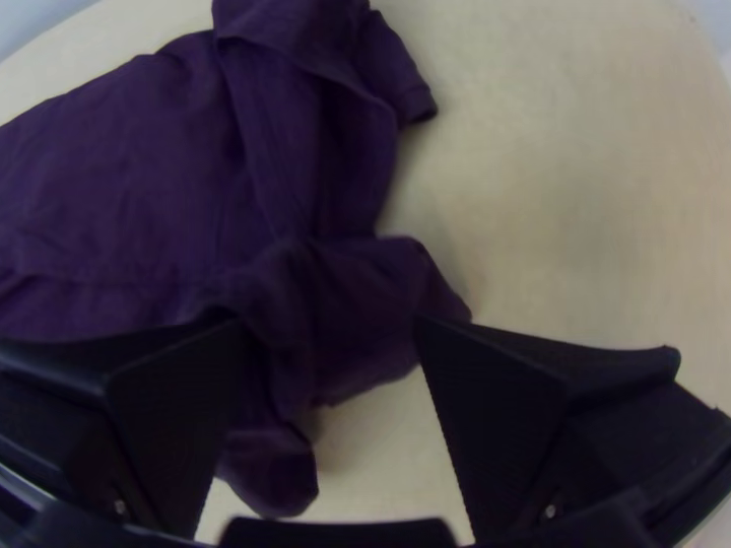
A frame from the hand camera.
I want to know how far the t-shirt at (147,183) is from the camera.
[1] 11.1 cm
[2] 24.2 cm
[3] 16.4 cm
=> 3
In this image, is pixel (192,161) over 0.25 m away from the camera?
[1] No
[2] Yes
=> 1
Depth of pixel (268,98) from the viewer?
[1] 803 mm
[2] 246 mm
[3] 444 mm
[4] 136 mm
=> 4
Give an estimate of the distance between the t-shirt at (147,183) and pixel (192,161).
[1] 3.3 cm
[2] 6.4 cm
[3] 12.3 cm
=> 1
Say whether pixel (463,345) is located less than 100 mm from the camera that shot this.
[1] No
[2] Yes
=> 2
